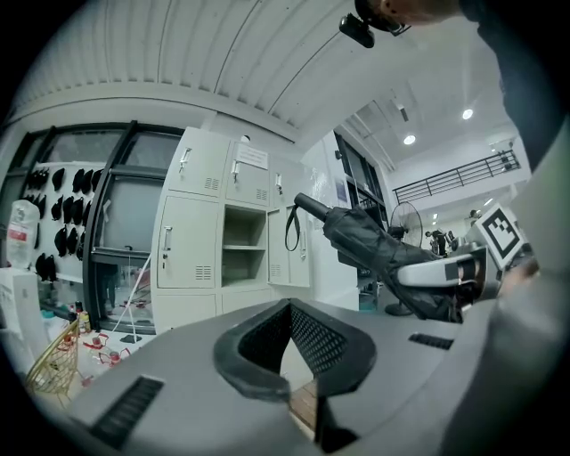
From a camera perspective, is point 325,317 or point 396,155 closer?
point 325,317

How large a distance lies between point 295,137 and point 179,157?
1.65 metres

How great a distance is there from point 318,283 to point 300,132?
1981 mm

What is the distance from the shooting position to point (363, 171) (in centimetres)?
466.5

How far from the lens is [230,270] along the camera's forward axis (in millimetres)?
946

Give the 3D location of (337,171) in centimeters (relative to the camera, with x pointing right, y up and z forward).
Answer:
(98.6, 110.1, 239.7)

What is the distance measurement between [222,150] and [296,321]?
917mm

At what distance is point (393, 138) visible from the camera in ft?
13.21

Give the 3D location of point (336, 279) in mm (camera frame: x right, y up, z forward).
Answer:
(386, -394, 965)

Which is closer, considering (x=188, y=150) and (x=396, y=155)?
(x=188, y=150)

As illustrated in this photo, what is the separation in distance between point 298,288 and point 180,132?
2.25 metres

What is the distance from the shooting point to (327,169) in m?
2.20

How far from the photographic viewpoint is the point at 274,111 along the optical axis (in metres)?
1.50

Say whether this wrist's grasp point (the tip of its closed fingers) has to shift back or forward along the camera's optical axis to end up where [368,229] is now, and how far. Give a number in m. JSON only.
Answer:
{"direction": "forward", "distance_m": 0.075}

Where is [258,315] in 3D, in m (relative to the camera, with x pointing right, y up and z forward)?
(-0.018, -0.057, 0.078)

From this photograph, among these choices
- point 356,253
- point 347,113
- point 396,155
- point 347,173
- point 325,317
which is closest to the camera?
point 325,317

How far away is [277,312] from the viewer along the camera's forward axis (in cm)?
8.5

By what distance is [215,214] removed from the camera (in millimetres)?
629

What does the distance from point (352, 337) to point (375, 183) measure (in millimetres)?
6609

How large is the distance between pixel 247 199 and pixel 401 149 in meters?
7.35

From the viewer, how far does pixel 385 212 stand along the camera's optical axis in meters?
4.81

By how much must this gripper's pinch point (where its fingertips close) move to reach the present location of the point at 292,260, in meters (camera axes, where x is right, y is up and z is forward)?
(0.024, -0.107, 0.542)

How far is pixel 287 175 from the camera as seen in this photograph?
3.162 ft

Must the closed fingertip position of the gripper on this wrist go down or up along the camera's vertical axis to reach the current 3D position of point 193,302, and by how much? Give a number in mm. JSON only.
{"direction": "down", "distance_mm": 277}

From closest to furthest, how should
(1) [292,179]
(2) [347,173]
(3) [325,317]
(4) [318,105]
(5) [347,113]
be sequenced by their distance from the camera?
1. (3) [325,317]
2. (1) [292,179]
3. (5) [347,113]
4. (4) [318,105]
5. (2) [347,173]

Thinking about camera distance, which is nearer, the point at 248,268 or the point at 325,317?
the point at 325,317

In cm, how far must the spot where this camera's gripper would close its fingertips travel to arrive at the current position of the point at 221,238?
60.5
